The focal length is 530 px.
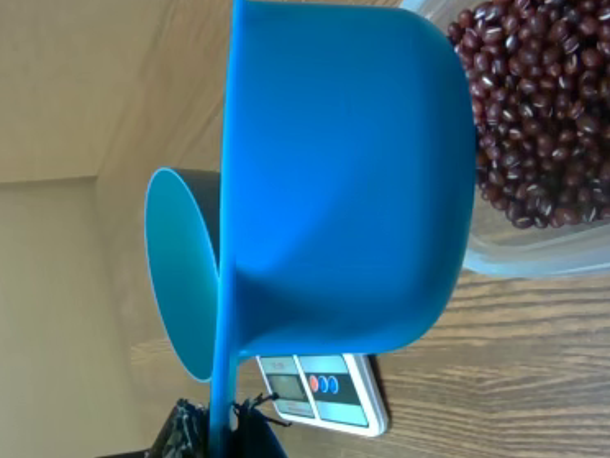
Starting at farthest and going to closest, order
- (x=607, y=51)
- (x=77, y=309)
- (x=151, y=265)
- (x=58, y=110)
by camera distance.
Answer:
(x=77, y=309) → (x=58, y=110) → (x=151, y=265) → (x=607, y=51)

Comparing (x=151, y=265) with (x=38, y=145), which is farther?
(x=38, y=145)

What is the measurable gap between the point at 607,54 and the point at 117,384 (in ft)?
3.655

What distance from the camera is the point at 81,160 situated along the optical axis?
0.976 m

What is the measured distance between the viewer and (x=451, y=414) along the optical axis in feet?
1.074

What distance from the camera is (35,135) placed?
822 millimetres

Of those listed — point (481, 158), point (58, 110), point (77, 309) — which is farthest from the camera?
point (77, 309)

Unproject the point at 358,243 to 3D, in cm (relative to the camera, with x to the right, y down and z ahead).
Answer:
(0.8, 0.2, 8.4)

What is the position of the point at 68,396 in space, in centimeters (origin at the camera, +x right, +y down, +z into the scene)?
(-48.9, 34.7, 103.9)

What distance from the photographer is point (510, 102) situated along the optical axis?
0.687 feet

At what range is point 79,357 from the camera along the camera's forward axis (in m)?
1.066

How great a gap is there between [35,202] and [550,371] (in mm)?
1045

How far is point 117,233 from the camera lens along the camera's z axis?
101.1cm

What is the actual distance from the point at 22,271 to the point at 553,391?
3.349 feet

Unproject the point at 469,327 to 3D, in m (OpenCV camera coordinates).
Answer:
(0.089, 0.054, 0.305)

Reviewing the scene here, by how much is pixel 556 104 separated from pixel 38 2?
0.546 metres

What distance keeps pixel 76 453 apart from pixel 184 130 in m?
0.779

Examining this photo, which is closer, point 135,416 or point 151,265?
point 151,265

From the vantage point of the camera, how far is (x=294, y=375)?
0.444m

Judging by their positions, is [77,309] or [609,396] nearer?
[609,396]

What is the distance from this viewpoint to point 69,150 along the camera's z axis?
917 millimetres

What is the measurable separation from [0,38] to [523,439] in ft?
2.094

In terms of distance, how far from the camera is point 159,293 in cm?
46.7
